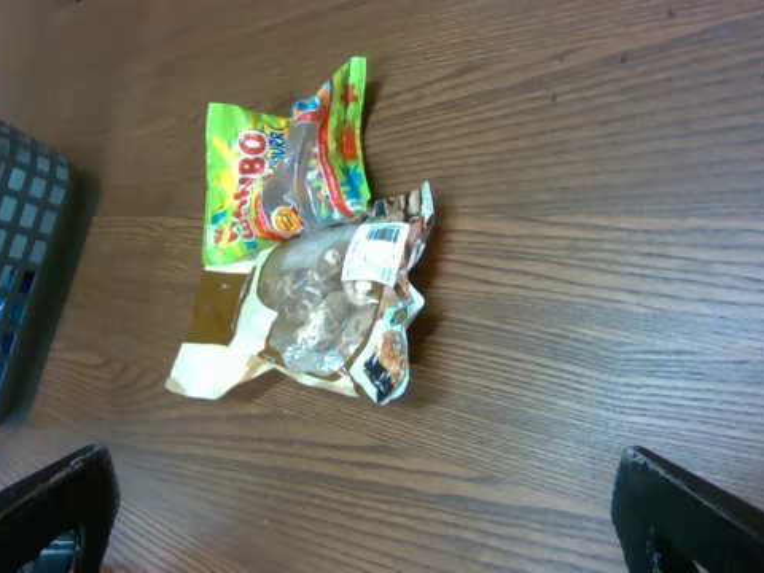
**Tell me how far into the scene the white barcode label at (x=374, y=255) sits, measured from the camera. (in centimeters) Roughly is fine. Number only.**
35

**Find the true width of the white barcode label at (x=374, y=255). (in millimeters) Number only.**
41

